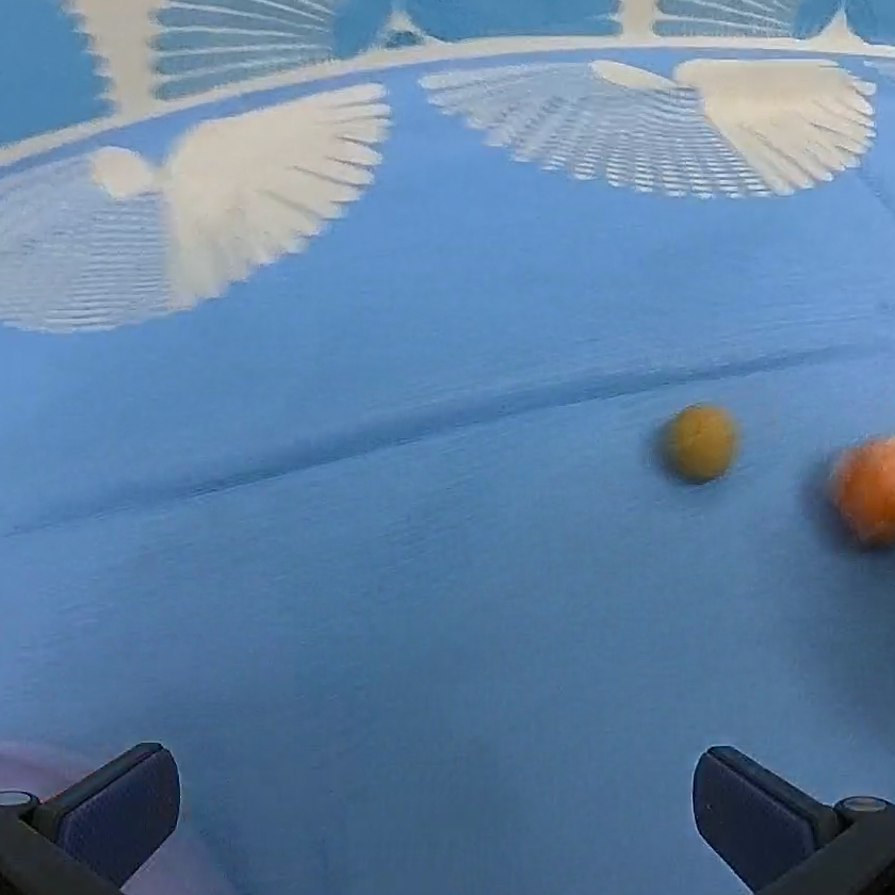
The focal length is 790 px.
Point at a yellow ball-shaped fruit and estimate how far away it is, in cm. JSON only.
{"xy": [704, 433], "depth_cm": 26.4}
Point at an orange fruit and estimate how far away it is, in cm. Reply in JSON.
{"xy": [888, 490], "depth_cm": 23.6}
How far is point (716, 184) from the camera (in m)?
0.348
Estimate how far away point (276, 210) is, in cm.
36.6
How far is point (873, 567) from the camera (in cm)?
25.0
